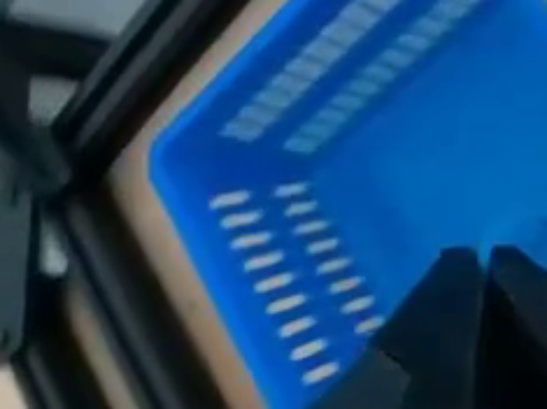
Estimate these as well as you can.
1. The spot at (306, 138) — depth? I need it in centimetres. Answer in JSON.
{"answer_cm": 23.3}
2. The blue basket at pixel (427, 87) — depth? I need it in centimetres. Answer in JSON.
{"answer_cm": 22.1}
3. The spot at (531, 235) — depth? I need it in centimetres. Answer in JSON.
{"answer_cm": 20.3}
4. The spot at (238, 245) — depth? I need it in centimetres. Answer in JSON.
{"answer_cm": 21.6}
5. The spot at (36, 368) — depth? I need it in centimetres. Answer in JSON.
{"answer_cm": 32.0}
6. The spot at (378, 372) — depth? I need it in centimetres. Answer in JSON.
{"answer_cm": 6.9}
